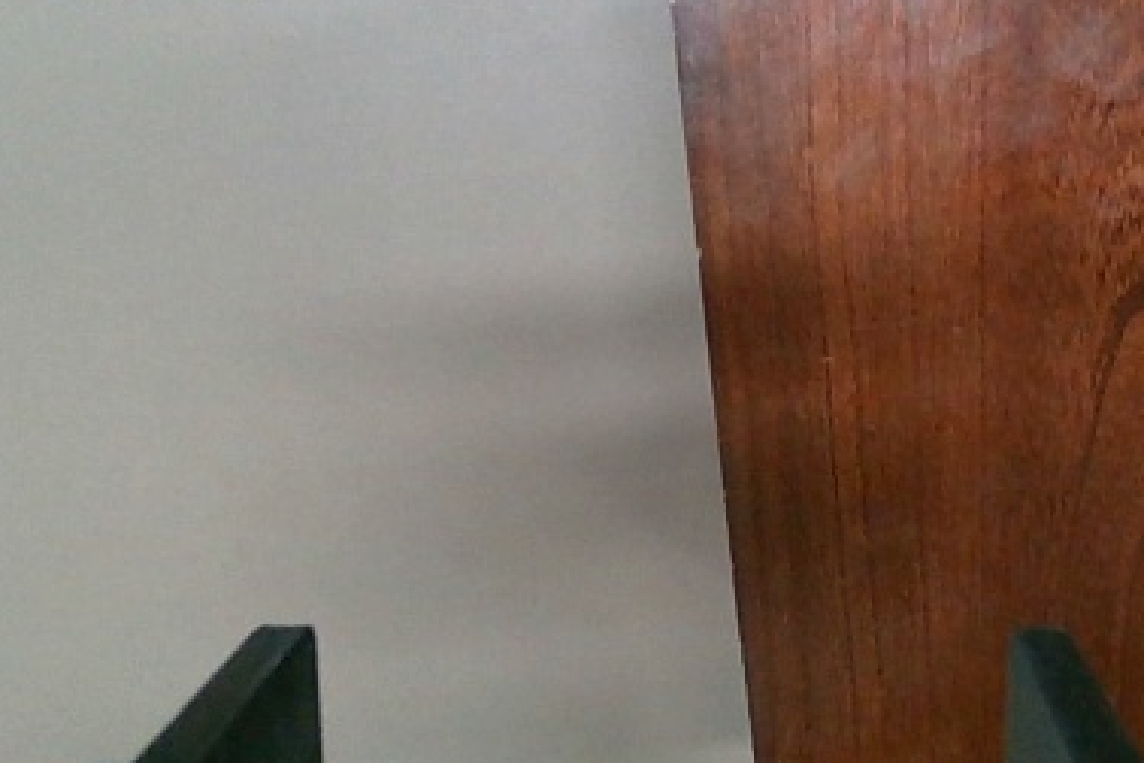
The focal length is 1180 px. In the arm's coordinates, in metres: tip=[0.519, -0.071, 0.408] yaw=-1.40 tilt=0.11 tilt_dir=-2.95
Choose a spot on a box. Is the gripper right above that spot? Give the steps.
Box: pixel (1091, 319)
Going straight down, the gripper lands at: (704, 284)
Gap right in the image ≈ 0.122 m
Gap up in the image ≈ -0.014 m
Image right, in the arm's axes = (cos(yaw), sin(yaw)) = (cos(-1.40), sin(-1.40)) = (0.170, -0.985)
Image up, in the arm's axes = (-sin(yaw), cos(yaw)) = (0.985, 0.170)
Move = gap right * image right + gap up * image up = 0.122 * (0.170, -0.985) + (-0.014) * (0.985, 0.170) = (0.007, -0.123) m
Target = tip + move = (0.519, -0.071) + (0.007, -0.123) = (0.526, -0.194) m
Distance to move = sqrt(0.007^2 + (-0.123)^2) = 0.123 m
Lined up (within 0.02 m)? 0.123 >= 0.02, so no
